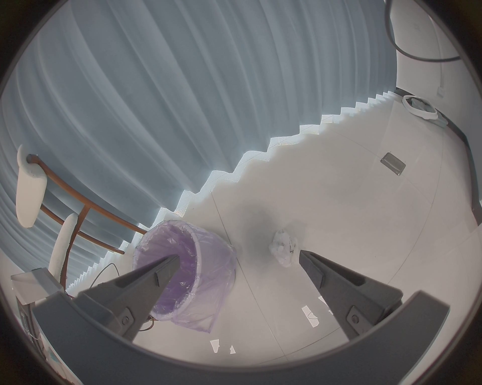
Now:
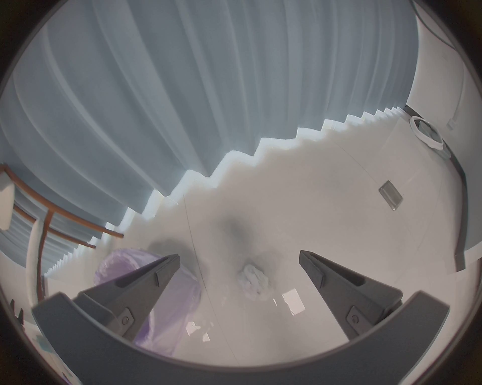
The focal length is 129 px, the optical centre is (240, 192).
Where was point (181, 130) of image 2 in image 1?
[210, 132]
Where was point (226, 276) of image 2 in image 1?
[257, 249]
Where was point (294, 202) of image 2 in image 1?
[307, 181]
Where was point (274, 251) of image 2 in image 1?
[297, 221]
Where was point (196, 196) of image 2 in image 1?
[222, 190]
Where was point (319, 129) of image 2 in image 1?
[319, 123]
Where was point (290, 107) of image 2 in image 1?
[290, 108]
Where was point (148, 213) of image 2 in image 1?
[180, 210]
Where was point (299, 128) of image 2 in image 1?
[301, 126]
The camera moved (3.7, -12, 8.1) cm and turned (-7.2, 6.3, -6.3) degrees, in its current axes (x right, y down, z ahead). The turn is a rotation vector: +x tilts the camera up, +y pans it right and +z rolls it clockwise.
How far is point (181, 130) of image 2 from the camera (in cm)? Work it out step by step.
Same point in image 1: (210, 132)
Lens distortion: too large to triangulate
Depth by eye ≈ 34.2 cm
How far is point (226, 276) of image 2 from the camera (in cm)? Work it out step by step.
Same point in image 1: (257, 249)
Lens distortion: too large to triangulate
Depth by eye ≈ 36.4 cm
